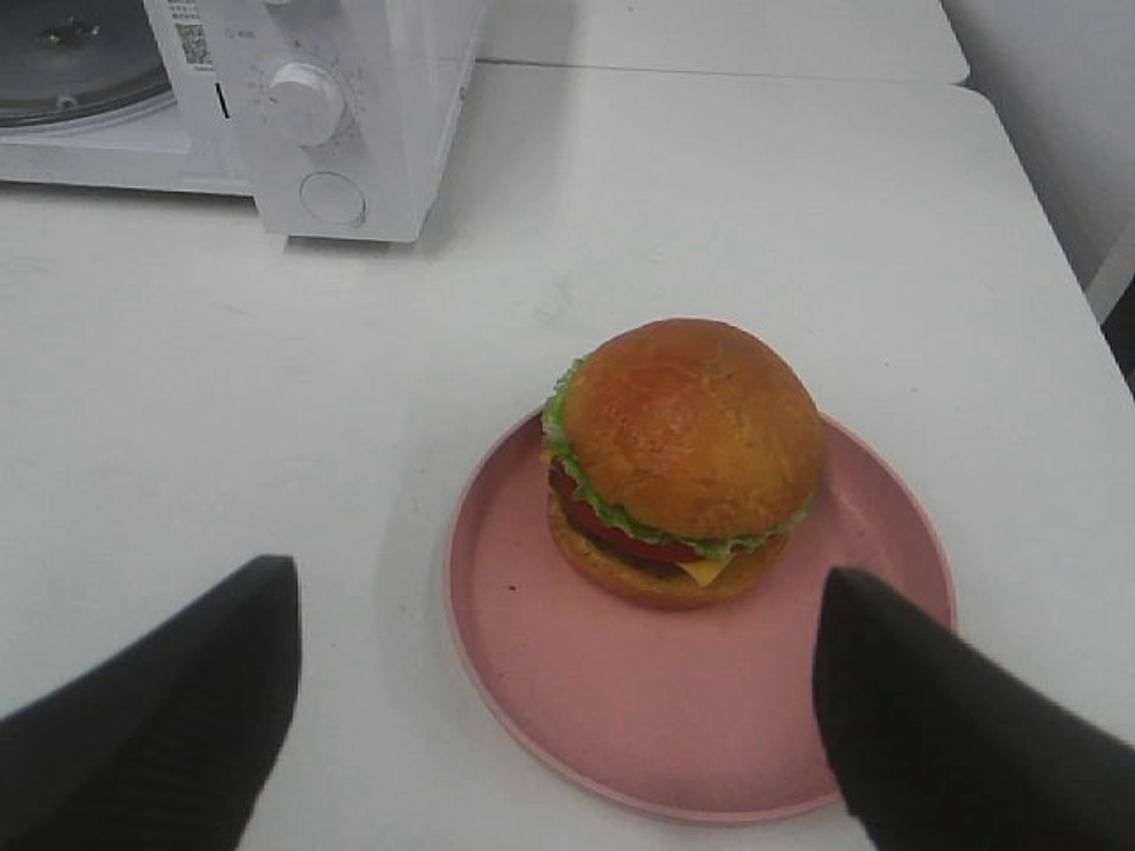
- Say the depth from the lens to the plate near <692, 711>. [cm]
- About 34.5 cm from the camera.
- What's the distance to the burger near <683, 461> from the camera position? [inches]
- 13.0 in, roughly.
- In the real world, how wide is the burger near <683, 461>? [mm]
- 111 mm, roughly.
